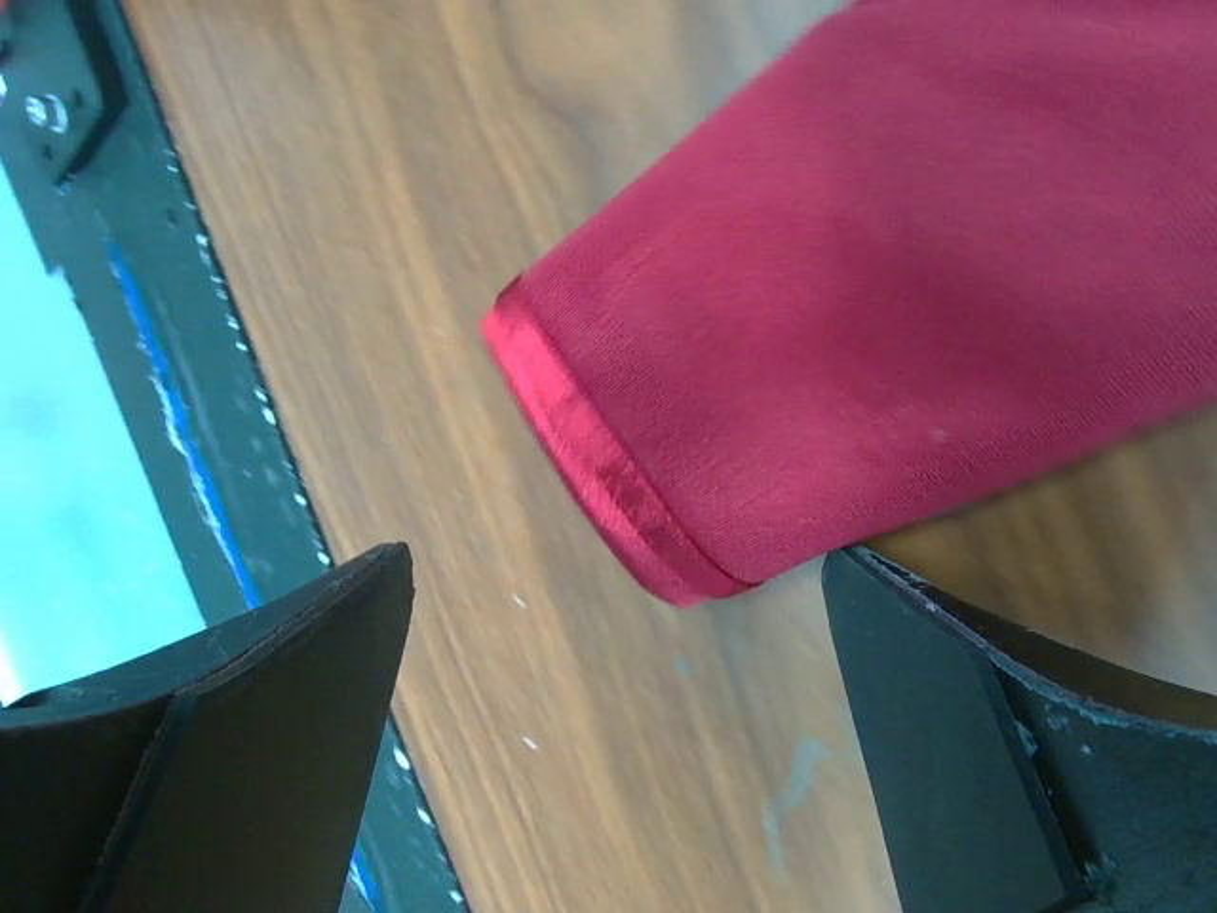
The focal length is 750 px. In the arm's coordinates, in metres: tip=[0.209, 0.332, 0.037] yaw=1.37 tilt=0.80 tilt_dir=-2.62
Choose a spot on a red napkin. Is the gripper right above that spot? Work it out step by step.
Red napkin: at (915, 276)
Going straight down, the gripper lands at: (616, 558)
Gap right in the image ≈ 0.048 m
Gap up in the image ≈ 0.056 m
Image right, in the arm's axes = (cos(yaw), sin(yaw)) = (cos(1.37), sin(1.37)) = (0.199, 0.980)
Image up, in the arm's axes = (-sin(yaw), cos(yaw)) = (-0.980, 0.199)
Move = gap right × image right + gap up × image up = 0.048 × (0.199, 0.980) + 0.056 × (-0.980, 0.199) = (-0.045, 0.058) m
Goal = tip + move = (0.209, 0.332) + (-0.045, 0.058) = (0.164, 0.390) m
Distance to move = √((-0.045)² + 0.058²) = 0.073 m
Lined up (within 0.02 m)? 0.073 ≥ 0.02, so no
